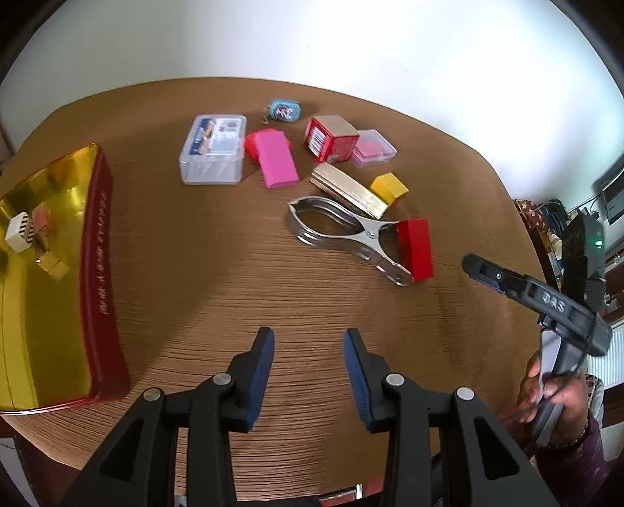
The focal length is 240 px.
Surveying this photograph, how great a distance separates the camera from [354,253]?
0.225m

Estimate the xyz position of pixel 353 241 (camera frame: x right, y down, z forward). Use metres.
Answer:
(0.041, -0.022, 0.214)

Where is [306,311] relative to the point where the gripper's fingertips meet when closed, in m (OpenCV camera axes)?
(-0.001, 0.002, 0.064)

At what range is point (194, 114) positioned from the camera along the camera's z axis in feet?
0.865

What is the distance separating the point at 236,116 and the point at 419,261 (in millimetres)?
254

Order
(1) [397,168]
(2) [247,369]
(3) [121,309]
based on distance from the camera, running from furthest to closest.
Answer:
1. (1) [397,168]
2. (3) [121,309]
3. (2) [247,369]

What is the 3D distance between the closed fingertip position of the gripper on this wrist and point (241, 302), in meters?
0.075

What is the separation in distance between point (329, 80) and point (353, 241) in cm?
35.0

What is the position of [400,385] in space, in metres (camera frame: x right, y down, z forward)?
(0.030, 0.039, 0.068)

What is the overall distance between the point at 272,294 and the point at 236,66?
0.447m

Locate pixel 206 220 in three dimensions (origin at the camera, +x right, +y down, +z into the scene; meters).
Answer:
(-0.094, -0.042, 0.204)

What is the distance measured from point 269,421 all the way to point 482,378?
0.765 ft

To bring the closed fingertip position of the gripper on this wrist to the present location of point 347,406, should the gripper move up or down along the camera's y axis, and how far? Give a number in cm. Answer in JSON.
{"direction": "down", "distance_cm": 8.1}

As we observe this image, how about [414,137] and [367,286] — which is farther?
[414,137]

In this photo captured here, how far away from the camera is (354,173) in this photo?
0.915 ft

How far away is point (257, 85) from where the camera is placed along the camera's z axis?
1.085 ft

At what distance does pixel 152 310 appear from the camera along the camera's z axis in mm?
160

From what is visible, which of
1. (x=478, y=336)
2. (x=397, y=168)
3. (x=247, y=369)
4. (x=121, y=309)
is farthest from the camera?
(x=397, y=168)

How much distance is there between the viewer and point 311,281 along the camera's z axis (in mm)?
207

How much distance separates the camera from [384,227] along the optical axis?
0.753 ft

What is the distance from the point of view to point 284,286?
19.9cm

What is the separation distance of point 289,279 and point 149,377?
14.3 centimetres

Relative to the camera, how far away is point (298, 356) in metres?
0.178

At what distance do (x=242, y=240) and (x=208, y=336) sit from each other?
8.8cm

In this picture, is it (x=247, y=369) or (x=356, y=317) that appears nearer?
(x=247, y=369)

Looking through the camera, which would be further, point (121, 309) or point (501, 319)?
point (501, 319)

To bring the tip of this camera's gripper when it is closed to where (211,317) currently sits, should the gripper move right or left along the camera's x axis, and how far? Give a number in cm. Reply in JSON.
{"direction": "left", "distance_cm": 7.5}
